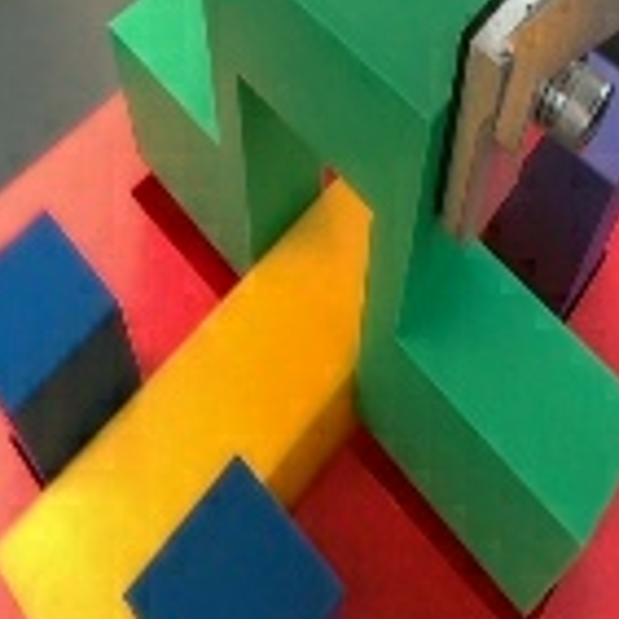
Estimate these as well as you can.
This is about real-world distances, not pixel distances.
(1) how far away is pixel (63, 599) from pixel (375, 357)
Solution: 8.2 cm
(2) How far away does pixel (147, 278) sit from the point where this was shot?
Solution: 22.7 cm
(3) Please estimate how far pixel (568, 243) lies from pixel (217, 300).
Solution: 10.9 cm
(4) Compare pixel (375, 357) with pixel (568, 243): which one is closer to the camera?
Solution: pixel (375, 357)
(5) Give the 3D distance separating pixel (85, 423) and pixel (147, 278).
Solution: 5.9 cm
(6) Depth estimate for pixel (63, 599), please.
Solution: 16.0 cm
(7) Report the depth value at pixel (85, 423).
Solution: 17.6 cm
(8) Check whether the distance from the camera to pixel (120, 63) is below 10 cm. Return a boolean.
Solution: false
